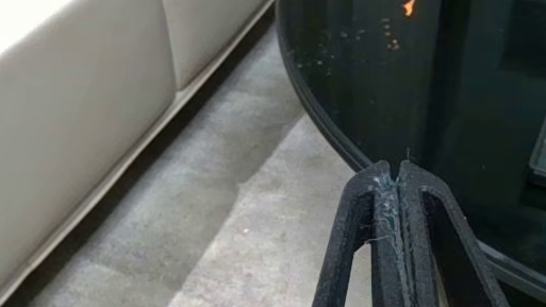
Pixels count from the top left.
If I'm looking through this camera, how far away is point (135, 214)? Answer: 1.192 m.
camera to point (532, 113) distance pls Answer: 0.586 m.
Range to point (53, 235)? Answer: 0.957 m.
